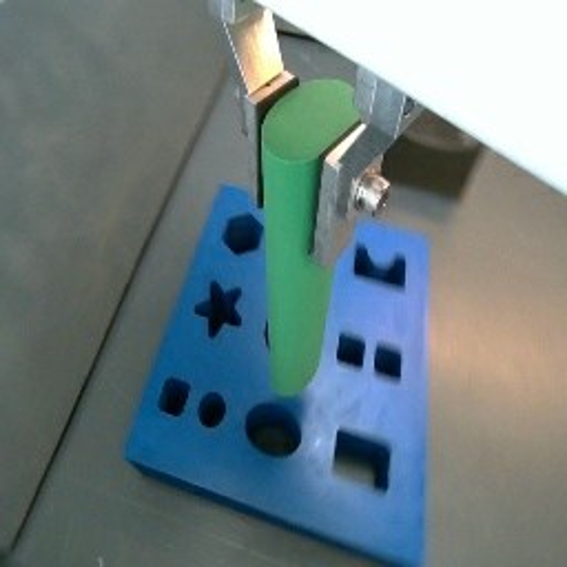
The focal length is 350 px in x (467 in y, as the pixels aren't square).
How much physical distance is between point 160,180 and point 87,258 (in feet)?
0.404

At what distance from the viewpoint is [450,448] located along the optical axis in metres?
0.318

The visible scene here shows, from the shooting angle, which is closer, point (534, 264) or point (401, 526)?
point (401, 526)

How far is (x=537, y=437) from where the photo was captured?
1.056ft

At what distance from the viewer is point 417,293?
0.329 metres

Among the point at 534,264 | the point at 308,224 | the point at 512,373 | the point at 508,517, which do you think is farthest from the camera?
the point at 534,264

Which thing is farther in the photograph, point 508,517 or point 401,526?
point 508,517

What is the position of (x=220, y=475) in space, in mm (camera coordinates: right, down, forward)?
(-42, 107, 260)

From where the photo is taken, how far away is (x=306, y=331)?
191 mm

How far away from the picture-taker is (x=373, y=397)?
286 millimetres

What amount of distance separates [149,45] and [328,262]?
425mm

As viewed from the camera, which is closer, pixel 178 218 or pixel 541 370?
pixel 541 370

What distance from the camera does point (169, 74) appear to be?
468mm

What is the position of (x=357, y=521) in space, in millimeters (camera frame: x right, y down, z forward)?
(58, 127, 248)

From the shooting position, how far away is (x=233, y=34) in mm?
116

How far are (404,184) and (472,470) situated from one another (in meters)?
0.269

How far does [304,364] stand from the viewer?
0.713 ft

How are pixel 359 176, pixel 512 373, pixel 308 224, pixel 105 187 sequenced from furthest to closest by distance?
pixel 105 187 > pixel 512 373 > pixel 308 224 > pixel 359 176

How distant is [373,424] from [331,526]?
67mm

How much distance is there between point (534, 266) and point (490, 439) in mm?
182

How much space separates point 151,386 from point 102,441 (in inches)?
3.05

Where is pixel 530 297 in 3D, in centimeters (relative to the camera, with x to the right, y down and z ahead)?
(28.5, 1.0, 38.7)

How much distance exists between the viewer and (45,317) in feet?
1.035
